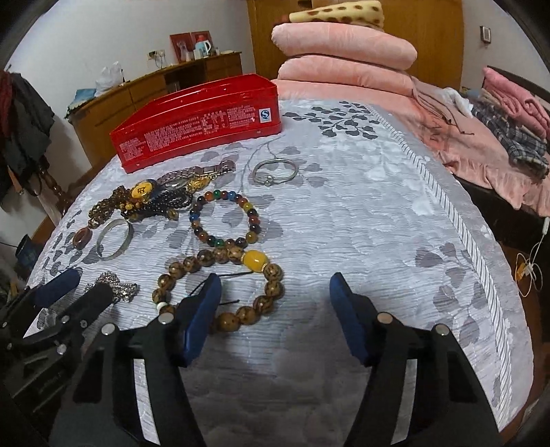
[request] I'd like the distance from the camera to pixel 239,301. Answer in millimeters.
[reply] Around 119 millimeters
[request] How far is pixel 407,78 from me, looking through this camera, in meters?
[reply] Around 0.621 meters
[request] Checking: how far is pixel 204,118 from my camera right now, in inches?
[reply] Around 9.1 inches
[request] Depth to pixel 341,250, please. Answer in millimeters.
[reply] Around 137 millimeters
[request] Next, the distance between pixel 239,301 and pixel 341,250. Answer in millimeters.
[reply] Around 74 millimeters
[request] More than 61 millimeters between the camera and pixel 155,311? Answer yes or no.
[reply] Yes
